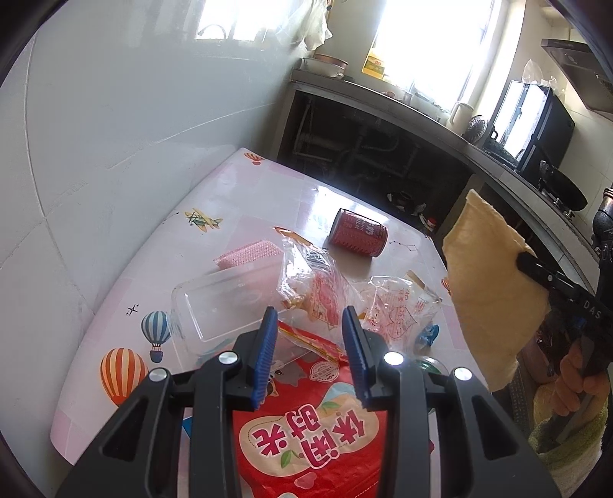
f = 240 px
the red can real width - 64mm.
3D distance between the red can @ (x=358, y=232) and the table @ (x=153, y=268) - 315mm.
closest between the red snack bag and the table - The red snack bag.
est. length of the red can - 96mm.
